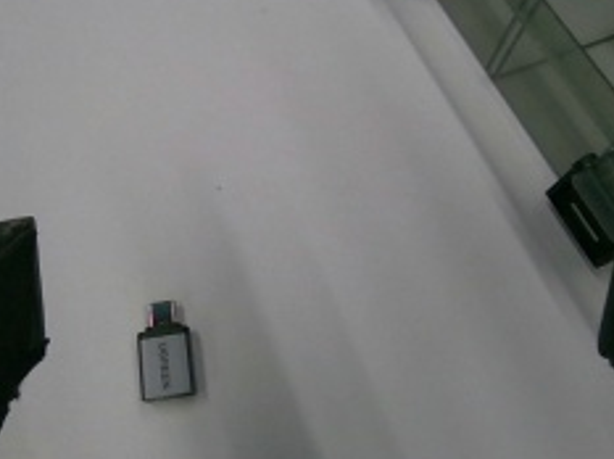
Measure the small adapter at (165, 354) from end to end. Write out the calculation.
True size ≈ 2.6 cm
Edges: (162, 302), (168, 396)
Apparent size = √((168 - 162)² + (396 - 302)²) = 94 px
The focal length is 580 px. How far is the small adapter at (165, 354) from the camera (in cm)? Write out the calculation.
Distance from the camera = focal length × true size / apparent size = 580 × 2.6 / 94 = 16.0 cm
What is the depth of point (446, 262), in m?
0.17
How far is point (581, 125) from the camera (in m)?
0.16
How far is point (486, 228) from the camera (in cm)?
17.6
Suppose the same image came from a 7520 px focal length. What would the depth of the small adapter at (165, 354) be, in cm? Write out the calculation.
Distance from the camera = focal length × true size / apparent size = 7520 × 2.6 / 94 = 208.0 cm
